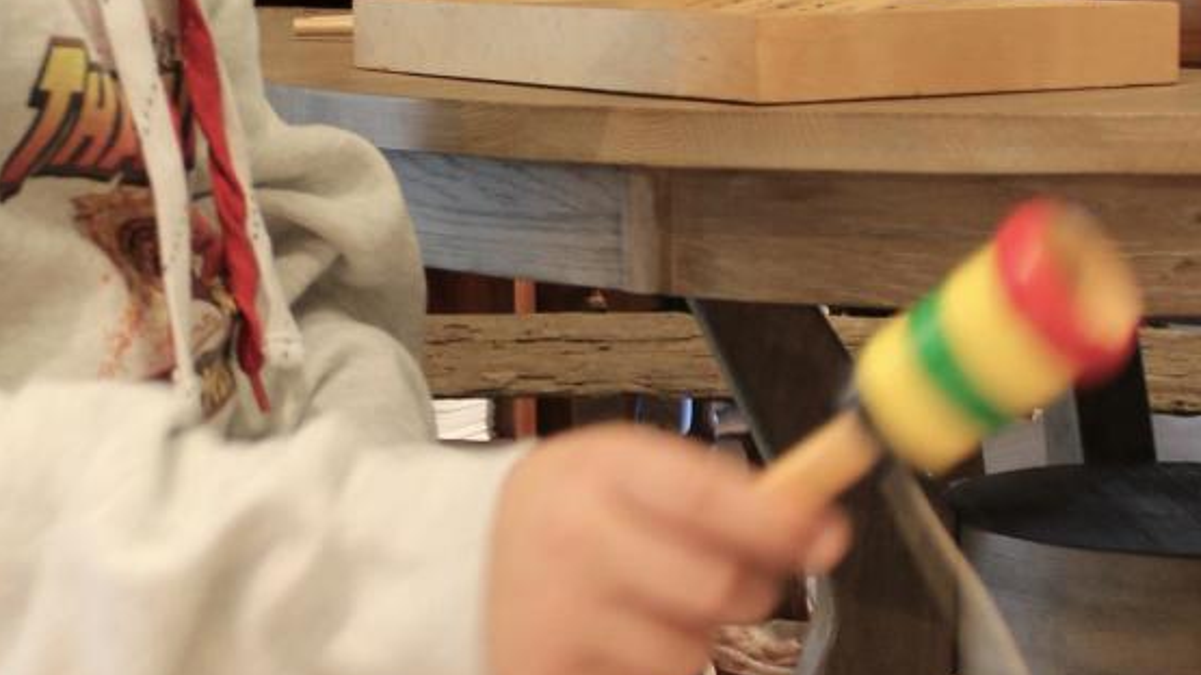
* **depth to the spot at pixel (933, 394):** 1.2 m
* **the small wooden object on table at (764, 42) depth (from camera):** 1.9 m
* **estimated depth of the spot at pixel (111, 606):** 1.4 m
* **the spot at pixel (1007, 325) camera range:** 1.2 m
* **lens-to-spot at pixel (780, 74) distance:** 1.9 m
